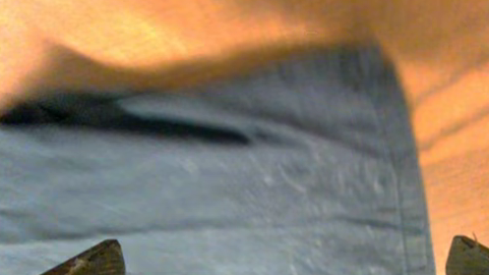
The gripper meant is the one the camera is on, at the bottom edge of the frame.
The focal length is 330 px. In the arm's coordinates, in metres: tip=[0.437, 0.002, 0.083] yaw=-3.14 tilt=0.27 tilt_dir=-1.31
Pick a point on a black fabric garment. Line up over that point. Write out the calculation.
Black fabric garment: pixel (246, 179)
Spot straight below the gripper: (294, 180)
Gap right in the picture: about -0.028 m
Gap up in the picture: about 0.000 m
Picture right, in the arm's axes = (cos(yaw), sin(yaw)) = (cos(-3.14), sin(-3.14)) = (-1.000, -0.002)
Picture up, in the arm's axes = (-sin(yaw), cos(yaw)) = (0.002, -1.000)
Move = gap right * picture right + gap up * picture up = -0.028 * (-1.000, -0.002) + 0.000 * (0.002, -1.000) = (0.028, 0.000) m
Target = tip + move = (0.437, 0.002) + (0.028, 0.000) = (0.465, 0.002) m
Length of the move = sqrt(0.028^2 + 0.000^2) = 0.028 m
Lined up before the move (within 0.02 m)? 0.028 >= 0.02, so no
